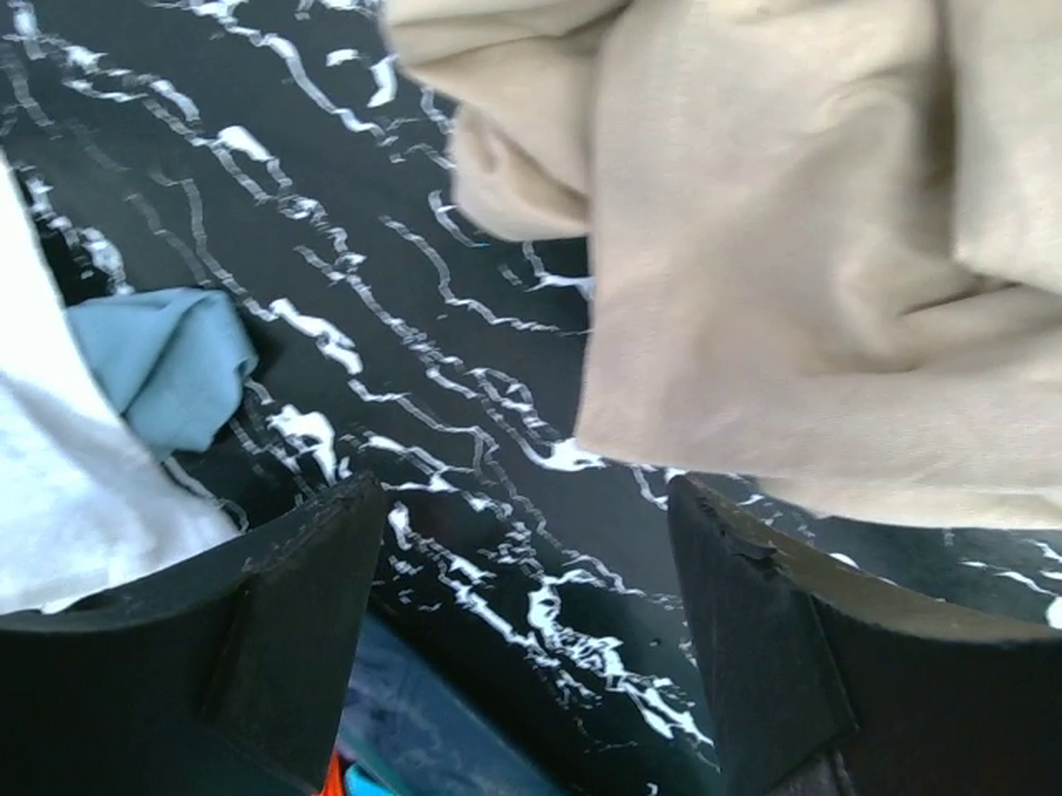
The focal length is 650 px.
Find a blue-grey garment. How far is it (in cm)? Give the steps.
Location: (168, 355)
Edges: (141, 293), (210, 443)
Size in pixels = √((210 − 141)² + (443 − 293)²) = 165 px
Physical size ≈ 8.0 cm
Distance = focal length × physical size / size in pixels = 650 × 8.0 / 165 = 31.5 cm
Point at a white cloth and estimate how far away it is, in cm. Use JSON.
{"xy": [93, 518], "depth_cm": 25.6}
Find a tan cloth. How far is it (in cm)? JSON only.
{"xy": [813, 186], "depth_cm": 15.1}
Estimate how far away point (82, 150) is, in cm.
31.4
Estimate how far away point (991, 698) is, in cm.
5.0
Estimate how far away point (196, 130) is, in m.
0.277
